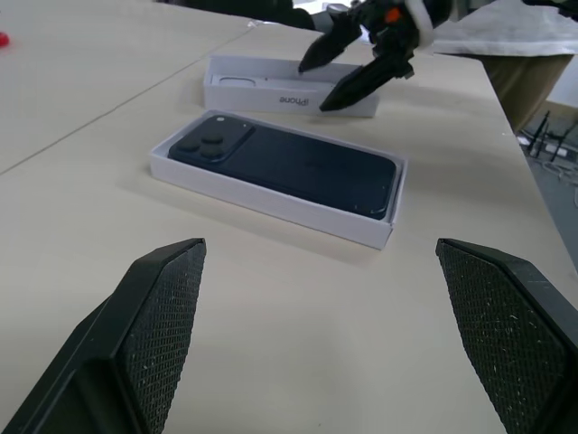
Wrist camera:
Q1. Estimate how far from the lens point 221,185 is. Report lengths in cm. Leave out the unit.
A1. 23.7

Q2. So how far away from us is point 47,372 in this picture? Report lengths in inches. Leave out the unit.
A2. 2.2

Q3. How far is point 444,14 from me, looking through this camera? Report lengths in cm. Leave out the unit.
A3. 29.3

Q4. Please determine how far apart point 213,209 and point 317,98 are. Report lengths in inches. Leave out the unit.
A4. 7.1

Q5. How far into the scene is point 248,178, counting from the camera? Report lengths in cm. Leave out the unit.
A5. 23.1

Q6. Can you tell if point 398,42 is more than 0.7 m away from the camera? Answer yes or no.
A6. no

